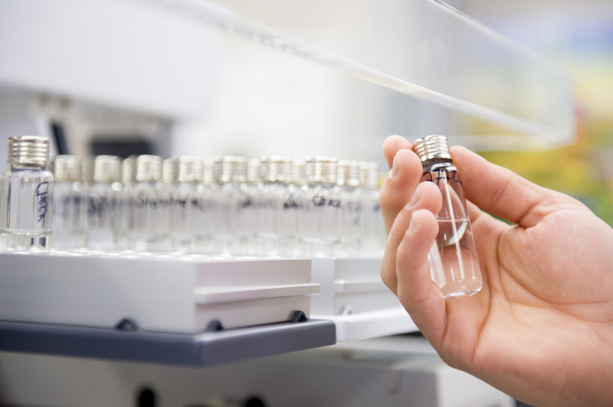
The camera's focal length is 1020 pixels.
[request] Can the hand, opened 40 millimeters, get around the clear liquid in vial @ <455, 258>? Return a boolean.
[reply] true
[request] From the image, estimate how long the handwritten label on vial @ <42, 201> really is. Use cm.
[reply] 2.1 centimeters
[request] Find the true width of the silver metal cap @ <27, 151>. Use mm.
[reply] 19 millimeters
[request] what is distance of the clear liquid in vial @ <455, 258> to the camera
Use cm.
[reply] 44.4 centimeters
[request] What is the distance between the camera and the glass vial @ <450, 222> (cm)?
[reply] 44.5 centimeters
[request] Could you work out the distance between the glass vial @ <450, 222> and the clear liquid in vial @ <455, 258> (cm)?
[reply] 1.6 centimeters
